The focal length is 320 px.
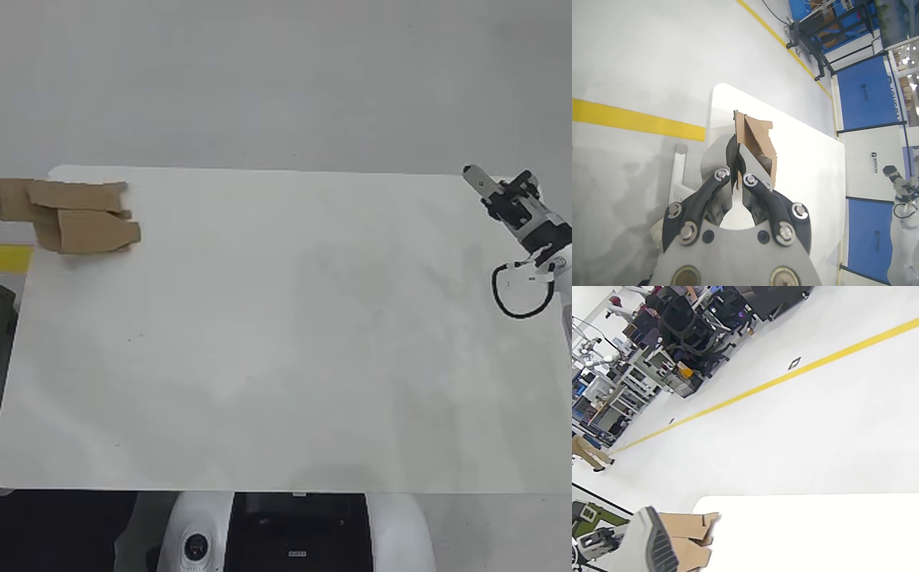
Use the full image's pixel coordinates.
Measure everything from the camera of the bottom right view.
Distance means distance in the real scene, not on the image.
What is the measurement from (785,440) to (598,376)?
4.20m

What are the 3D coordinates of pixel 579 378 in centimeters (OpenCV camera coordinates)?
(-242.5, -71.6, 558.1)

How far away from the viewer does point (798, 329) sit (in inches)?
129.15

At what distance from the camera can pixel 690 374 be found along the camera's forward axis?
13.581ft

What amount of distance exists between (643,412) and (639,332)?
177.6 centimetres

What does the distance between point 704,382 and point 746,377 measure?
1139 mm

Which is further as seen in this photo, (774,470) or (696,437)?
(696,437)

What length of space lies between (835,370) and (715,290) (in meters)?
2.32

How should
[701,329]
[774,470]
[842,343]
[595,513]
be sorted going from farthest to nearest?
[701,329], [842,343], [774,470], [595,513]

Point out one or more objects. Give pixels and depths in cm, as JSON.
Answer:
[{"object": "carton", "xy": [685, 542], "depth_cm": 71.2}]

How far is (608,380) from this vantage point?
17.869 ft

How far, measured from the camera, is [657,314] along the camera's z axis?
13.008 feet

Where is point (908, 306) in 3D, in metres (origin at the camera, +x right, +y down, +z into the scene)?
(1.032, -0.823, 1.984)

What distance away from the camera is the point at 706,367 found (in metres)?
4.32

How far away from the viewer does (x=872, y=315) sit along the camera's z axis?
230.1 centimetres

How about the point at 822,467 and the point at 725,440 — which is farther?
the point at 725,440

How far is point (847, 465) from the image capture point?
1492 mm

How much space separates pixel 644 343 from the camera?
419.8 centimetres
